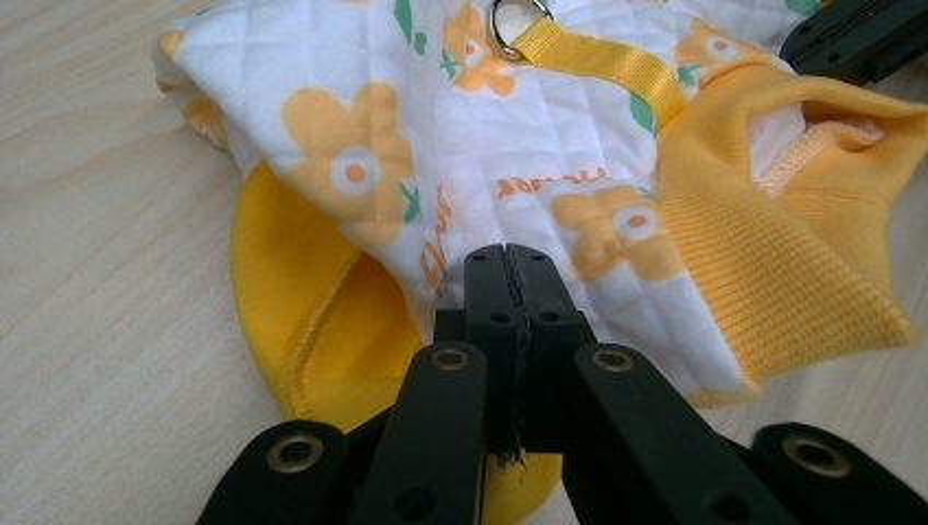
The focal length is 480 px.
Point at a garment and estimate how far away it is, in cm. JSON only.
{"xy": [423, 149], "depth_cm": 9.7}
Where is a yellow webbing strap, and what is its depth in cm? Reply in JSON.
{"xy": [554, 49], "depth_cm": 14.6}
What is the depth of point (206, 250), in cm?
11.7
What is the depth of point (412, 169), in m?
0.088
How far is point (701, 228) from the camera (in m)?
0.099
